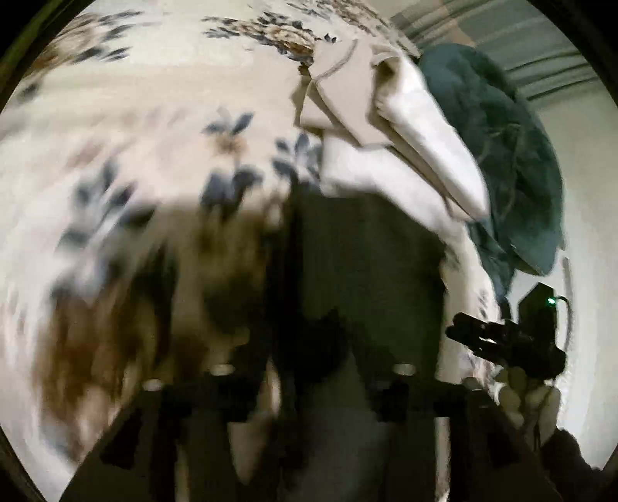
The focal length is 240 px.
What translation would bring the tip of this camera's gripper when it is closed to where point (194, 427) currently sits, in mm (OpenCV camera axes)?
(-31, 8, -86)

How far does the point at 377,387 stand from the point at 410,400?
1.2cm

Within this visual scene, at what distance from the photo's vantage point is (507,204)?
48.1 centimetres

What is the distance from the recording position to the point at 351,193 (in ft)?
0.610

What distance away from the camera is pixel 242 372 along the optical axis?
0.223ft

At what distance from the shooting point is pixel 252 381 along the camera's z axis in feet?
0.218

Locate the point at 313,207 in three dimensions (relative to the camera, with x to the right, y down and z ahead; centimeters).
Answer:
(0.1, -3.9, 16.0)

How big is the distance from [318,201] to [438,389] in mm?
140

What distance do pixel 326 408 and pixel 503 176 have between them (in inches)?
28.31

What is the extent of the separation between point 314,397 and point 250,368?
0.138 feet

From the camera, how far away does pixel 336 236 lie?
0.154 meters

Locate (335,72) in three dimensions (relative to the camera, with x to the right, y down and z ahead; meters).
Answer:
(0.020, -0.163, 0.150)

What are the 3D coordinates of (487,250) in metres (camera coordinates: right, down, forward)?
(0.434, -0.032, 0.465)

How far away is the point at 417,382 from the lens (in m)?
0.066

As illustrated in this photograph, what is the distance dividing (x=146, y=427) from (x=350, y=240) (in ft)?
0.491

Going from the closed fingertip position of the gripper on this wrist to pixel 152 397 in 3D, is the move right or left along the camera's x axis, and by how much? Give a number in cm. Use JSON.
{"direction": "left", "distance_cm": 4.9}

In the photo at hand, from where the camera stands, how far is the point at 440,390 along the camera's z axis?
0.060 meters

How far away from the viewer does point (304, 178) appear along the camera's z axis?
0.573ft

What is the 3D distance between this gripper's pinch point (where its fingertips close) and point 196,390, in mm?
80

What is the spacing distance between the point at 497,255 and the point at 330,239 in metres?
0.580

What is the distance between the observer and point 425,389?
0.062 meters
